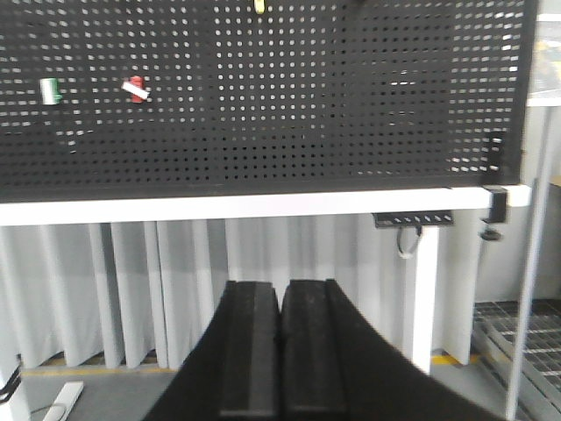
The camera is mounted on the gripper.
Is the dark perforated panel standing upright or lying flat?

standing upright

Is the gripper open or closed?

The gripper looks closed, with its two dark fingers together.

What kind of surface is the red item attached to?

a dark perforated panel

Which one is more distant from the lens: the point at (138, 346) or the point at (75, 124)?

The point at (138, 346).

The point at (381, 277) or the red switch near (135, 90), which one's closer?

The red switch near (135, 90).

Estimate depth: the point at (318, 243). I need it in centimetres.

About 147.0 centimeters.

